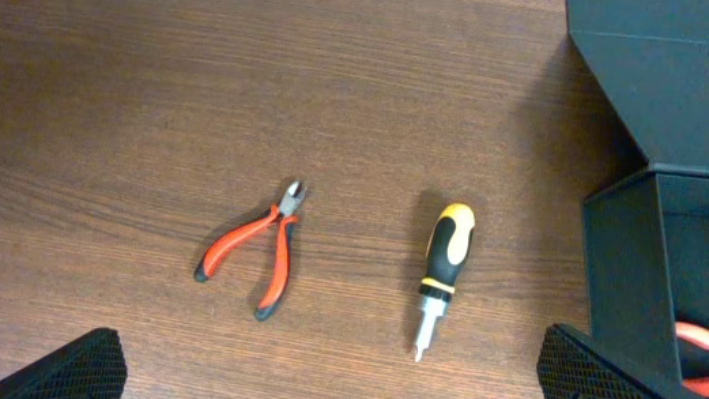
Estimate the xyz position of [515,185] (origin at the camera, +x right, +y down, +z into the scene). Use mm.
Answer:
(134, -11, 375)

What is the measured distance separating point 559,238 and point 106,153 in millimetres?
382

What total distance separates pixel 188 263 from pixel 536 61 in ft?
1.16

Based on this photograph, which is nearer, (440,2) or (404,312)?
(404,312)

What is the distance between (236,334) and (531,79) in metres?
0.33

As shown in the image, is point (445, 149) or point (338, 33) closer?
point (445, 149)

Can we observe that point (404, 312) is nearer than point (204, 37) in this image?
Yes

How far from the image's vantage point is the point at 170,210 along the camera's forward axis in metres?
0.35

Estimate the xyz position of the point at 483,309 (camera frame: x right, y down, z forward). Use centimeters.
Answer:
(9.9, 8.5, 34.5)

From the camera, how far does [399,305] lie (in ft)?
1.12

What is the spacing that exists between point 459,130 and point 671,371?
22.2 centimetres

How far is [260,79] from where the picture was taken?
389mm

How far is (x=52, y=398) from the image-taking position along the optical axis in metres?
0.07

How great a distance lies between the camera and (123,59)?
387 millimetres

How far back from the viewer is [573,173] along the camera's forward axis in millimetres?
382

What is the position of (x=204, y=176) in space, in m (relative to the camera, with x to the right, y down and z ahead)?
(-0.125, -0.019, 0.361)

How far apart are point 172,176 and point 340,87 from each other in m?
0.16

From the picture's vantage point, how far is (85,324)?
32.3cm

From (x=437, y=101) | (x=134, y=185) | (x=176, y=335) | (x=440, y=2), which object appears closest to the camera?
(x=176, y=335)

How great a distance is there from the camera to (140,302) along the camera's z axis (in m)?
0.33

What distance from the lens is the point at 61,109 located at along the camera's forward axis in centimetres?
37.0

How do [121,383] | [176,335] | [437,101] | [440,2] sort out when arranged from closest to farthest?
1. [121,383]
2. [176,335]
3. [437,101]
4. [440,2]

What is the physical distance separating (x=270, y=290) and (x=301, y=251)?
40 millimetres
